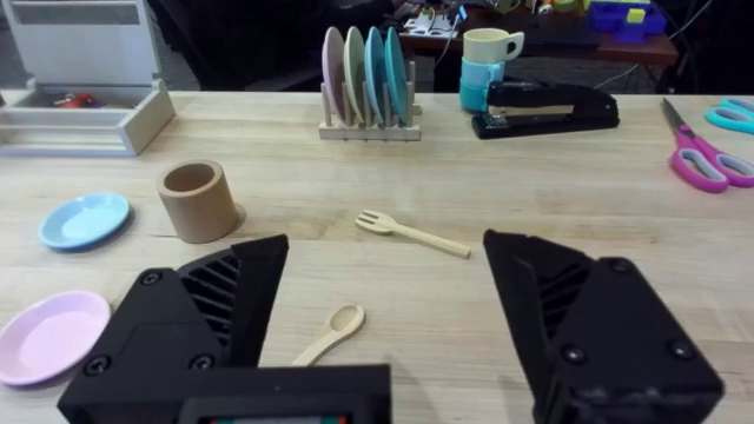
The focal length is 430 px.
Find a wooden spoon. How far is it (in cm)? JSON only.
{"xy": [344, 324], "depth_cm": 33.4}
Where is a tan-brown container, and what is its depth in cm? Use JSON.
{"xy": [207, 200], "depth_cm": 38.2}
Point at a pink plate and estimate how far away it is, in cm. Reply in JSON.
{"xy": [51, 335], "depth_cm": 32.7}
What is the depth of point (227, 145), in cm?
54.0
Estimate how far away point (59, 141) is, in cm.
54.3
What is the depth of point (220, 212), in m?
0.396
